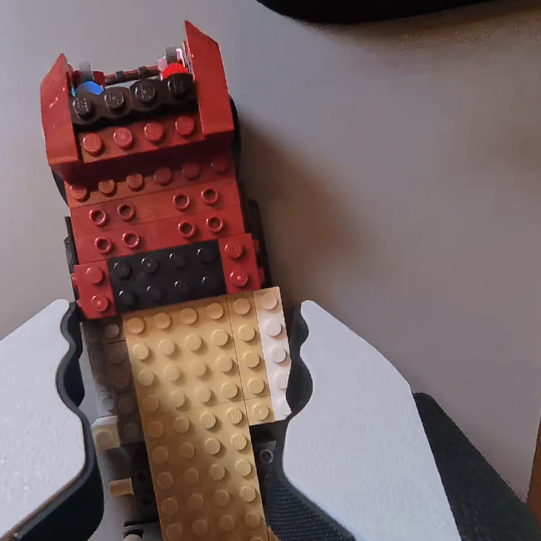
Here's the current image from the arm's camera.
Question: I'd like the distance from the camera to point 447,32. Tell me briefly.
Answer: From the lens, point 447,32 is about 16.9 cm away.

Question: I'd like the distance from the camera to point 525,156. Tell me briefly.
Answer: From the lens, point 525,156 is about 16.9 cm away.

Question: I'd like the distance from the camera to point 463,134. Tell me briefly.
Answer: From the lens, point 463,134 is about 16.6 cm away.

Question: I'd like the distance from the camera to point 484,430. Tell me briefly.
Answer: From the lens, point 484,430 is about 15.7 cm away.

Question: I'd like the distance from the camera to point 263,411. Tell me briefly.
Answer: From the lens, point 263,411 is about 12.2 cm away.

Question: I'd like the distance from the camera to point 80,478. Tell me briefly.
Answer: From the lens, point 80,478 is about 6.1 cm away.

